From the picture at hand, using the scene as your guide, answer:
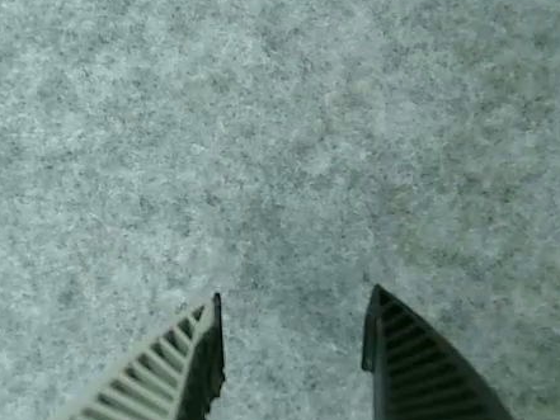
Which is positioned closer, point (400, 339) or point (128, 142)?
point (400, 339)

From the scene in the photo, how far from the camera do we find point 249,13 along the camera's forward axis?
0.166 m

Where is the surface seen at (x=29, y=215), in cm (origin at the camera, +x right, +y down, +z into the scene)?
(-6.8, 0.1, 15.9)

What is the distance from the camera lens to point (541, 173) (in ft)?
0.533

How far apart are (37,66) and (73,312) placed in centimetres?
6.9

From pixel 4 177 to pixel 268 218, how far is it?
73mm

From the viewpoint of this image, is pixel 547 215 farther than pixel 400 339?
Yes

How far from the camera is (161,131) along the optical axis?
16.1cm

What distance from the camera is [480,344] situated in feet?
0.514

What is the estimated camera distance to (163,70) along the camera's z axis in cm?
16.4

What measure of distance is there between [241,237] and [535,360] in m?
0.088

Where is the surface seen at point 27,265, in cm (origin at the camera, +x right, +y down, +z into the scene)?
(-6.9, 1.5, 15.8)

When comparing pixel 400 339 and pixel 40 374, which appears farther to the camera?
pixel 40 374

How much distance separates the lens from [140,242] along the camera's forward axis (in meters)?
0.158

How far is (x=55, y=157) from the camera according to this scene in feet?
0.526

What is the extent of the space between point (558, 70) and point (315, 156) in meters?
0.074

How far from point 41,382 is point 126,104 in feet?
0.262

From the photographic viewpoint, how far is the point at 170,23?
16.6cm

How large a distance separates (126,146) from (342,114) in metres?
0.061

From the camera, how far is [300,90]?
6.45 inches

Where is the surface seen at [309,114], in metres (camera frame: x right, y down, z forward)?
(0.008, -0.027, 0.163)
